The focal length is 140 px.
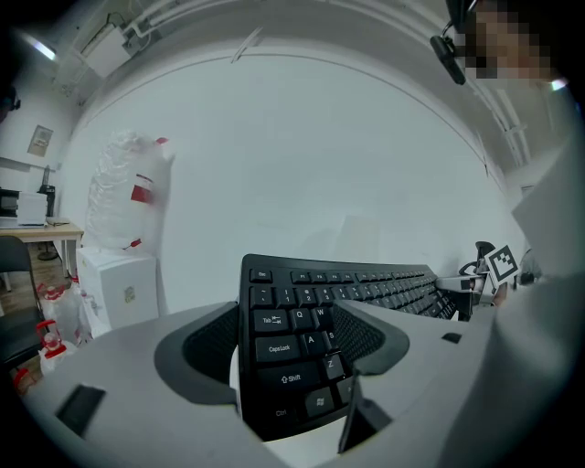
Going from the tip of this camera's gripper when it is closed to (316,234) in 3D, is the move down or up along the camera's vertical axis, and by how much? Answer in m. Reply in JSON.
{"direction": "up", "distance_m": 0.051}

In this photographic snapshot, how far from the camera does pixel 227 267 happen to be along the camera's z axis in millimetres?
508

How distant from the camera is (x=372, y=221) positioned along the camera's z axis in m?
0.384

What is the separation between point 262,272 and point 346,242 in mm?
348

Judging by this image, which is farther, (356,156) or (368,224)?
(356,156)

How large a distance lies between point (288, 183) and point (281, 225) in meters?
0.167

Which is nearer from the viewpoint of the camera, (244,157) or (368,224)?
(368,224)

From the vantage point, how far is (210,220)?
50.6cm

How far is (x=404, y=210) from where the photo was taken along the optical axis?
0.545 meters

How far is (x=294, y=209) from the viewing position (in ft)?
1.708

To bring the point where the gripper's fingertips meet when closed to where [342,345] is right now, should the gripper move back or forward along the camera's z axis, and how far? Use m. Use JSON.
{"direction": "back", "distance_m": 0.036}

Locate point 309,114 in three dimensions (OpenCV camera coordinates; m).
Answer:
(0.080, -0.551, 0.518)

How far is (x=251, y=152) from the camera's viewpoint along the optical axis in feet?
1.675

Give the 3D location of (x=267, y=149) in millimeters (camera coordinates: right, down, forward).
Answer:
(-102, -349, 513)

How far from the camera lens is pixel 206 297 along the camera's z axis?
0.502 m

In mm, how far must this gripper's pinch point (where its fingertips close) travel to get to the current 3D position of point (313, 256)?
422

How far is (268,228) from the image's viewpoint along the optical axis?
0.516 meters

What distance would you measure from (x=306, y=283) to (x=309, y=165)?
52.2cm

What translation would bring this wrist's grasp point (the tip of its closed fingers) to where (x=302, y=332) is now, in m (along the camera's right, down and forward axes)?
(-0.001, 0.016, -0.024)

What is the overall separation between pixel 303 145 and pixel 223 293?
699mm

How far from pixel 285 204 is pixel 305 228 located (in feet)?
0.391

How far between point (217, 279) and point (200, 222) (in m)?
0.241

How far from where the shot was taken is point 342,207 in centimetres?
52.9

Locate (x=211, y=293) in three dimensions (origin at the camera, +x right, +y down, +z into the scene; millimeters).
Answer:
(-336, 251, 503)
